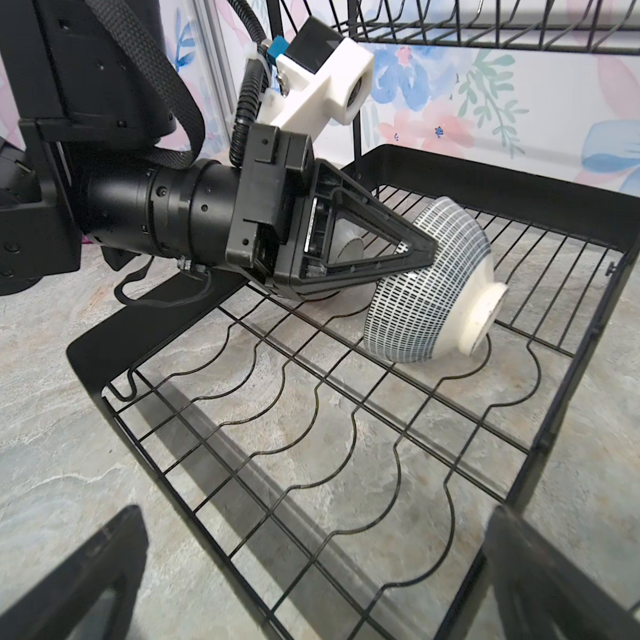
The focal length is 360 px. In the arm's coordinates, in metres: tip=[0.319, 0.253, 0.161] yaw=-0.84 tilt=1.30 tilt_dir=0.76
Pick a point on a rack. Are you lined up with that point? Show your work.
Rack: pixel (333, 464)
Where the gripper would land if it went straight down: (350, 639)
Offset right in the image ≈ -0.007 m
Offset up in the image ≈ 0.090 m
Image right, in the arm's axes = (cos(yaw), sin(yaw)) = (cos(-0.84), sin(-0.84)) = (0.667, -0.745)
Image up, in the arm's axes = (-sin(yaw), cos(yaw)) = (0.745, 0.667)
Move = offset right × image right + offset up × image up = -0.007 × (0.667, -0.745) + 0.090 × (0.745, 0.667) = (0.062, 0.065) m
New position = tip + move = (0.319, 0.253) + (0.062, 0.065) = (0.381, 0.318) m
Distance to move = √(0.062² + 0.065²) = 0.090 m
Lined up (within 0.02 m)? 0.090 ≥ 0.02, so no
